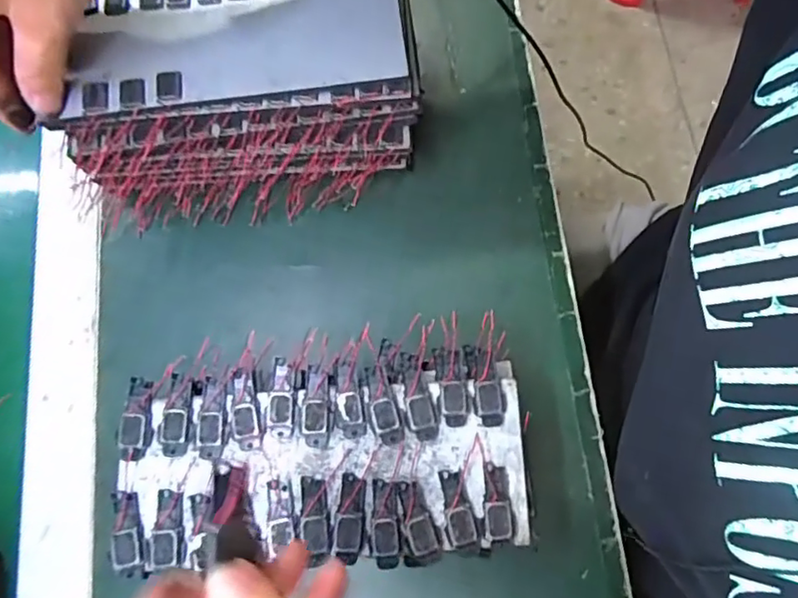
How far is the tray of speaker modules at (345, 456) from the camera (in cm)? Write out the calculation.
Opposite edges: (117, 464), (525, 450)
Real size ≈ 20.6 cm
Size in pixels = √((525 − 117)² + (464 − 450)²) = 408 px
Focal length ≈ 590 px
Depth = focal length × real size / size in pixels = 590 × 20.6 / 408 = 29.8 cm
